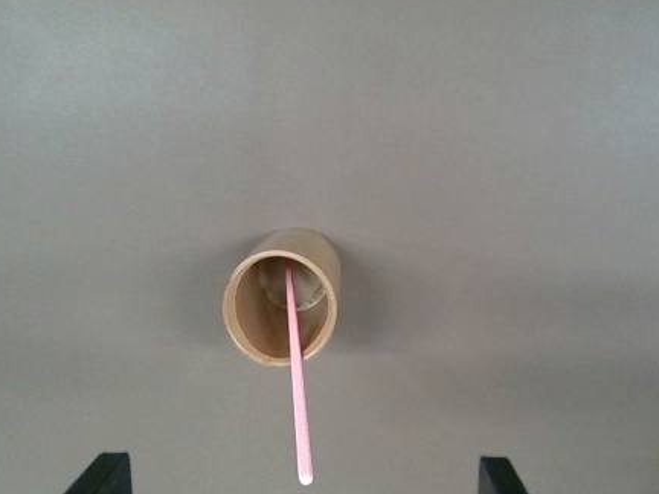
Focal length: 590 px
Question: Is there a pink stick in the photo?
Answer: Yes, there is a pink stick in the photo.

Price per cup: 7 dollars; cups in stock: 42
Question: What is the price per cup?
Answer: The price per cup is 7 dollars.

Question: I want the one farther from the camera, point [235, 299] or point [430, 189].
Answer: point [430, 189]

Question: Is the chopstick at pixel [298, 397] or is point [621, 295] the farther one from the camera?
Answer: point [621, 295]

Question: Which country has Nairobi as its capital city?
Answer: Nairobi is the capital city of Kenya.

Question: How far does point [510, 354] lie from the point of view of this shot in inches? Number only.
Answer: 20.9

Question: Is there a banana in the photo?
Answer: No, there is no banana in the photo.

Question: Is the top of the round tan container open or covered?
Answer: Open

Question: what is distance of point [441, 319] to the camera
Measure in inches. Number only.
Answer: 20.8

